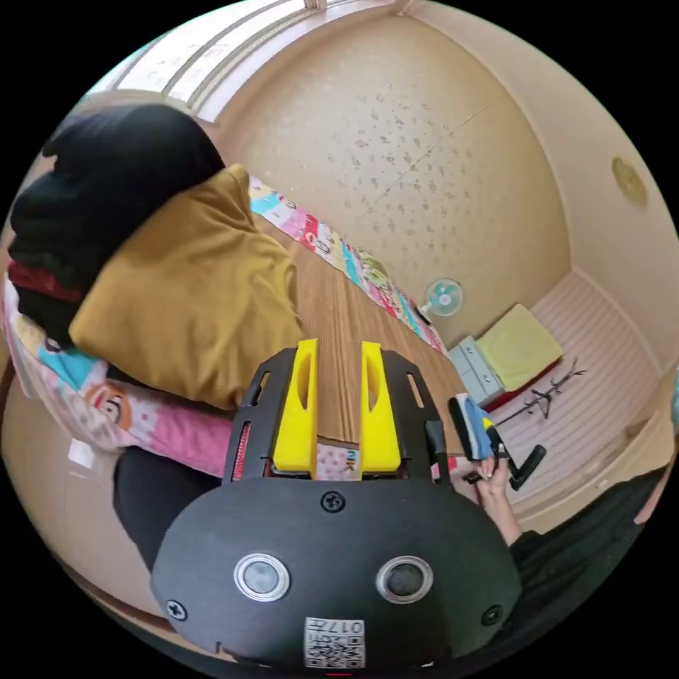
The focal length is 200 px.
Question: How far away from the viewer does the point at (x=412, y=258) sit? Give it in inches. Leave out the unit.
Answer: 69

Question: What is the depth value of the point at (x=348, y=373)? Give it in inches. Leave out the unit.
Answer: 22

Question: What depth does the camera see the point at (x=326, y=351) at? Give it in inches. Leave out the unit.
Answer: 21

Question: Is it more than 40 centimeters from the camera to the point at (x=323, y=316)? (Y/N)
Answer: Y

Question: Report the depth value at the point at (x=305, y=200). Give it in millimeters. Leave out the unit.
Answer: 1334

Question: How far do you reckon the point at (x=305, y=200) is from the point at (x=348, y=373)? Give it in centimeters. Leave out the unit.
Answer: 151

